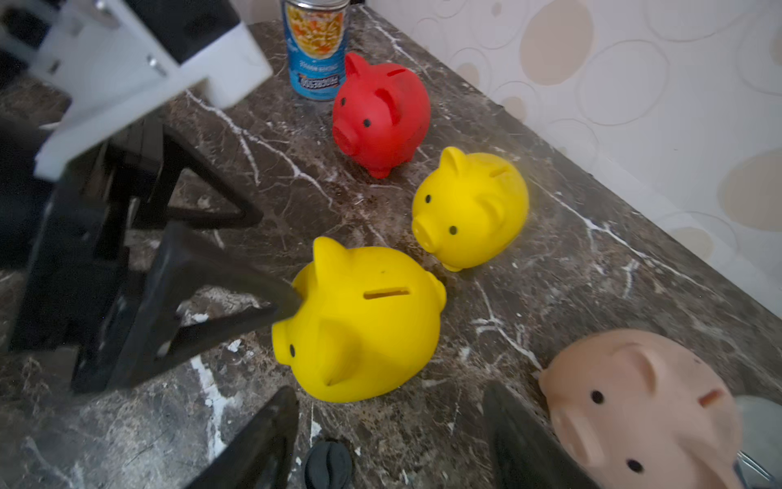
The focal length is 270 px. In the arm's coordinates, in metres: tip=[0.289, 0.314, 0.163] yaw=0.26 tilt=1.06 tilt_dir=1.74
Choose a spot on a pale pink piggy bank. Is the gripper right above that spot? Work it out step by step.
Pale pink piggy bank: pixel (647, 421)
Going straight down, the gripper lands at: (358, 422)
Gap right in the picture ≈ 0.172 m
Gap up in the picture ≈ 0.001 m
Picture right, in the arm's axes = (cos(yaw), sin(yaw)) = (cos(0.26), sin(0.26)) = (0.966, 0.257)
Picture up, in the arm's axes = (-sin(yaw), cos(yaw)) = (-0.257, 0.966)
Move = gap right × picture right + gap up × picture up = 0.172 × (0.966, 0.257) + 0.001 × (-0.257, 0.966) = (0.166, 0.045) m
New position = tip + move = (0.289, 0.314) + (0.166, 0.045) = (0.455, 0.359) m
Distance to move = √(0.166² + 0.045²) = 0.172 m
Lined up (within 0.02 m)? 0.172 ≥ 0.02, so no
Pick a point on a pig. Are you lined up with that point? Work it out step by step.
Pig: pixel (381, 102)
Going straight down, the gripper lands at: (358, 422)
Gap right in the picture ≈ -0.004 m
Gap up in the picture ≈ 0.249 m
Picture right, in the arm's axes = (cos(yaw), sin(yaw)) = (cos(0.26), sin(0.26)) = (0.966, 0.257)
Picture up, in the arm's axes = (-sin(yaw), cos(yaw)) = (-0.257, 0.966)
Move = gap right × picture right + gap up × picture up = -0.004 × (0.966, 0.257) + 0.249 × (-0.257, 0.966) = (-0.068, 0.240) m
New position = tip + move = (0.289, 0.314) + (-0.068, 0.240) = (0.221, 0.554) m
Distance to move = √((-0.068)² + 0.240²) = 0.249 m
Lined up (within 0.02 m)? 0.249 ≥ 0.02, so no
